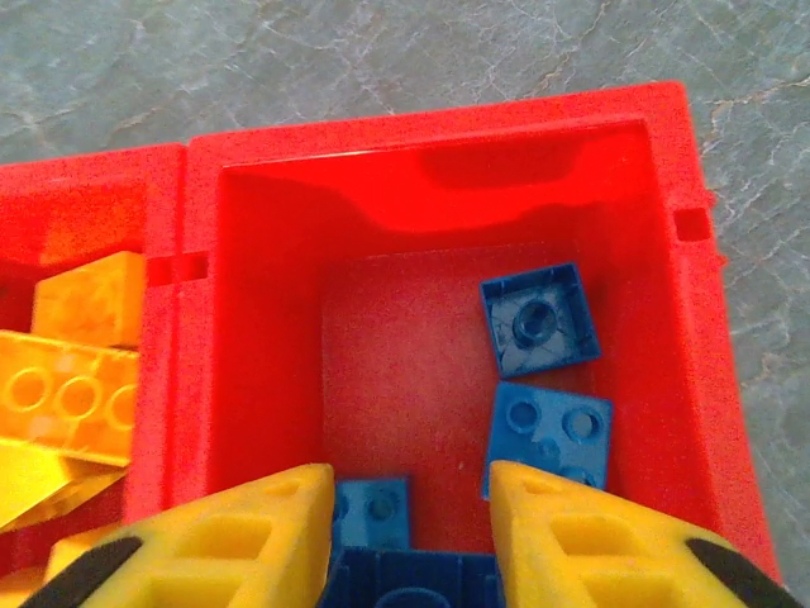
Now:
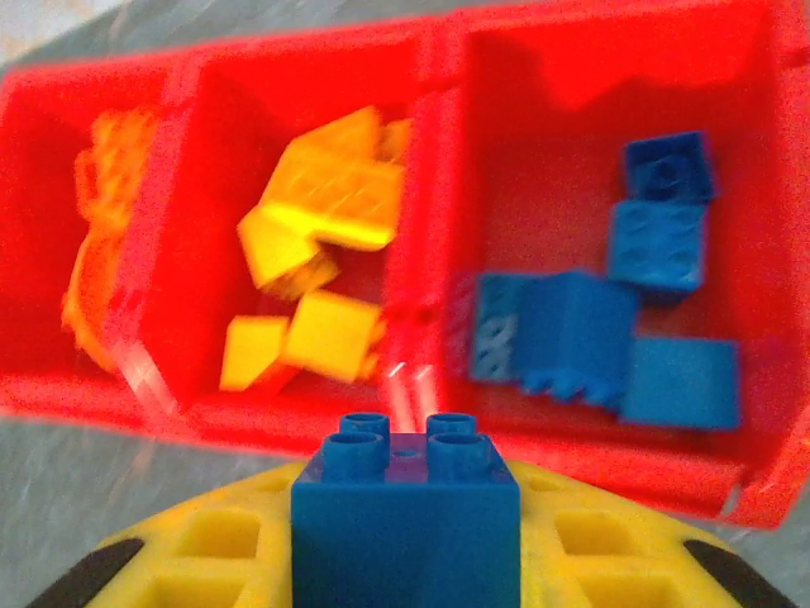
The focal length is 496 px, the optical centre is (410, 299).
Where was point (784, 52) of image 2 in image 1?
[676, 215]
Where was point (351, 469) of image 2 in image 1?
moved
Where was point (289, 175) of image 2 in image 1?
[4, 373]
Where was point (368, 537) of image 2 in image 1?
moved
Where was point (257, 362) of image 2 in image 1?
out of view
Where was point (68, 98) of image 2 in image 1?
out of view
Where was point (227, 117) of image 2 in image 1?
out of view
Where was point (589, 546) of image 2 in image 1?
on the gripper
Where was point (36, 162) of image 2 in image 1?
out of view
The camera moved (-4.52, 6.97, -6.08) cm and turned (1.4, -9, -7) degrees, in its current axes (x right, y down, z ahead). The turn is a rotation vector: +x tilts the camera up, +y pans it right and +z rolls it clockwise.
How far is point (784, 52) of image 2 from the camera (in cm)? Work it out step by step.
Same point in image 1: (676, 215)
Lens distortion: small
Without the rotation = (676, 215) rotated by (-1.4, 9, 7) degrees = (794, 261)
Parallax in y = 261 − 52 = 209 px
Pixels from centre = 261 − 299 = -38 px
Depth = (focal length × move down − pixels from centre × move ahead) ÷ parallax = (496 × 6.97 − (-38) × (-6.08)) ÷ 209 = (3457.12 − 231.04) ÷ 209 = 3226.08 ÷ 209 = 15.4 cm
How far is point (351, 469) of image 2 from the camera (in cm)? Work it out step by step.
Same point in image 1: it moved, so can't triangulate
Estimated depth ≈ 7.4 cm
